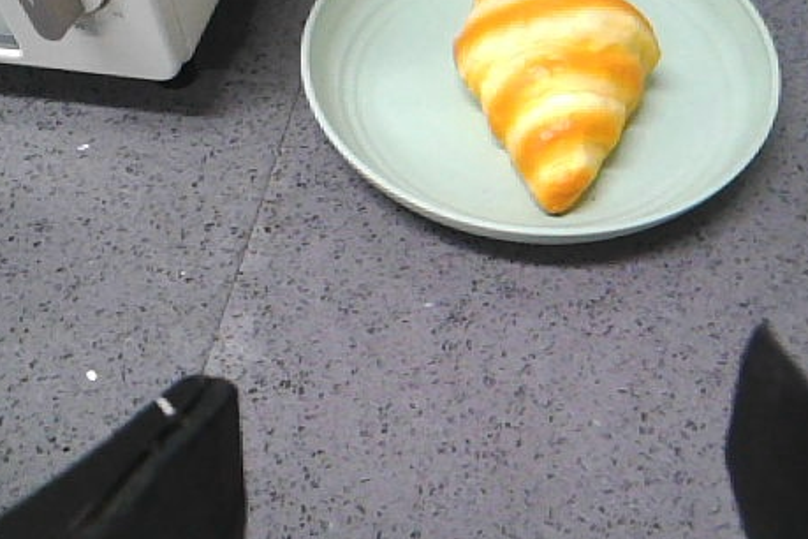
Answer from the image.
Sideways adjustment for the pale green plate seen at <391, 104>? My estimate is 3.2 centimetres to the left.
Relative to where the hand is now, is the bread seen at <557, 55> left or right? Confirmed: right.
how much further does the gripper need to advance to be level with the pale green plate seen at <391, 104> Estimated 25.7 centimetres.
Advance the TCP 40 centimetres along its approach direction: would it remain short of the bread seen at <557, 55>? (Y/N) N.
